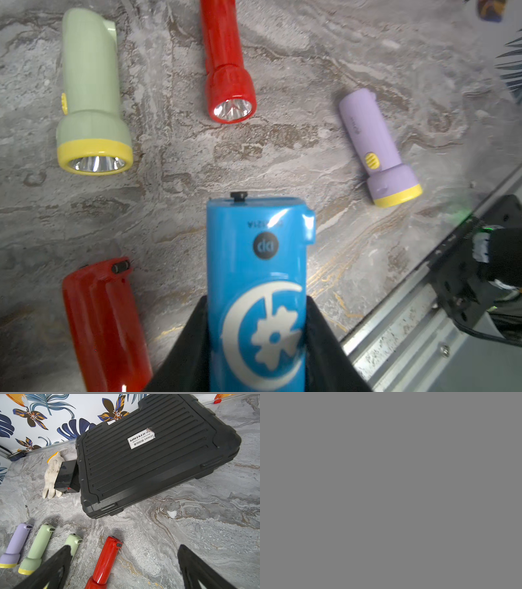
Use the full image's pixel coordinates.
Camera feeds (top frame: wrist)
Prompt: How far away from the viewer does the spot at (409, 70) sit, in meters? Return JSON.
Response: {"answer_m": 0.30}

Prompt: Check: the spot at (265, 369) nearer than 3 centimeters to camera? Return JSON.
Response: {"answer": false}

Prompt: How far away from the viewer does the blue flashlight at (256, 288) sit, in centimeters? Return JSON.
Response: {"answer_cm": 7}

